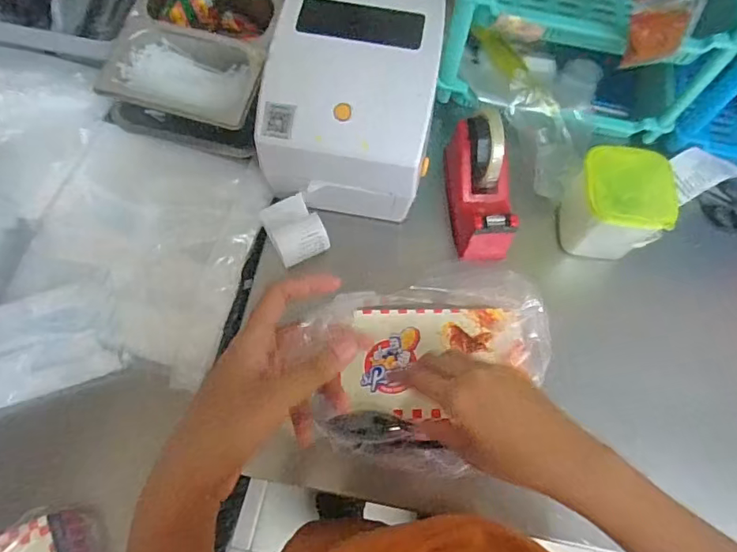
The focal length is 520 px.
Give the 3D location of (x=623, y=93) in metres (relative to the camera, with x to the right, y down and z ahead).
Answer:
(0.337, -0.241, 0.680)

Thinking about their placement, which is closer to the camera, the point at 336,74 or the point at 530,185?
the point at 336,74

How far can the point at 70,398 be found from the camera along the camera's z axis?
551 mm

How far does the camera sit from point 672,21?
0.481 metres

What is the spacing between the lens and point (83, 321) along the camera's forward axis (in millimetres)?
562

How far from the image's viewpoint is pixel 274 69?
51.7cm

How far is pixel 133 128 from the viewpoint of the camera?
0.631 m

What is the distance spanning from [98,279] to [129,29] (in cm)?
29.8

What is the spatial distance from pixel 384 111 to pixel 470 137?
13.9 cm

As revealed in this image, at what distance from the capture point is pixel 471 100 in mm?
647

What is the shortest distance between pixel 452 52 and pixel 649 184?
10.61 inches

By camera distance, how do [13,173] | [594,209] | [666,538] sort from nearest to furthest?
[666,538] → [594,209] → [13,173]

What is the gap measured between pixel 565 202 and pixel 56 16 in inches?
27.43

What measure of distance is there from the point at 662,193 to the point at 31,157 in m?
0.705

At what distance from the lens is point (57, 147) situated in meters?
0.607

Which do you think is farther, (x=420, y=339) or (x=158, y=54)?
(x=158, y=54)

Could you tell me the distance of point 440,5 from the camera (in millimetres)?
533

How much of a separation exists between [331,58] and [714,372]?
974mm

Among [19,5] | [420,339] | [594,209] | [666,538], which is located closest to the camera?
[666,538]

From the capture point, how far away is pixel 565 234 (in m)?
0.643

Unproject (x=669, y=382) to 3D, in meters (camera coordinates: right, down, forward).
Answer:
(0.632, 0.224, 1.090)

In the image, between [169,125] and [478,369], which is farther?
[169,125]

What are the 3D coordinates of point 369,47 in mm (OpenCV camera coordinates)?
(1, -229, 518)
